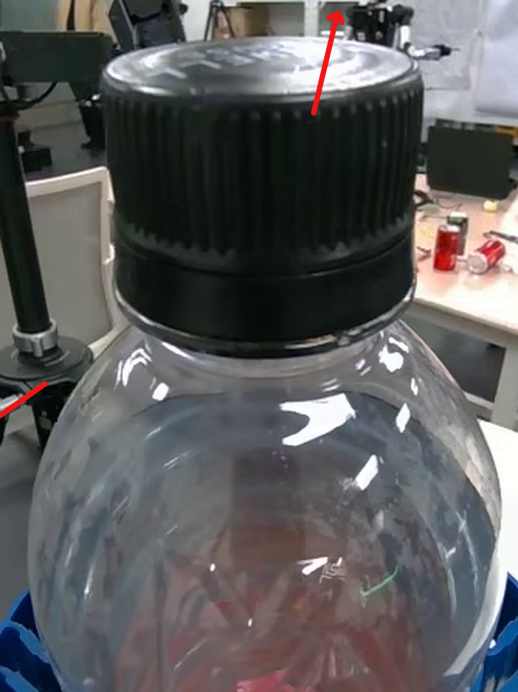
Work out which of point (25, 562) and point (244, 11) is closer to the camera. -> point (25, 562)
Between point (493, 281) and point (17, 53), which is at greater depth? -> point (493, 281)
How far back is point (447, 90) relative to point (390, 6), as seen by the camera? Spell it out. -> ninety-seven centimetres
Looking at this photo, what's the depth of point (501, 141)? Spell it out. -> one hundred eighty-eight centimetres
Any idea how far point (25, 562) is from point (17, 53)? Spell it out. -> one hundred forty-three centimetres
